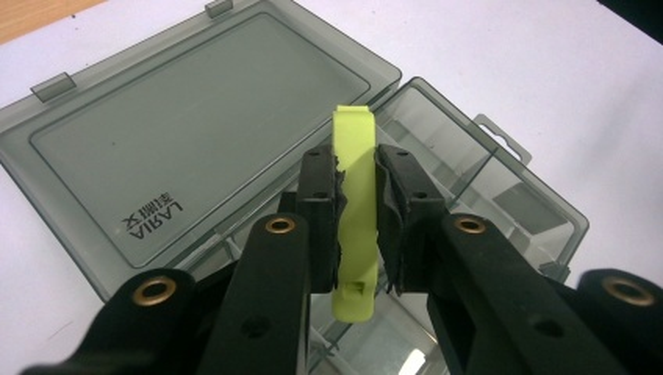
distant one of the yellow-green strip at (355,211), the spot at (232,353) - the yellow-green strip at (355,211)
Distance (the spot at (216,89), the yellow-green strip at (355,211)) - 16.6 centimetres
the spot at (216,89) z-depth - 22.0 centimetres
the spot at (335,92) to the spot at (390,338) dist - 15.8 centimetres
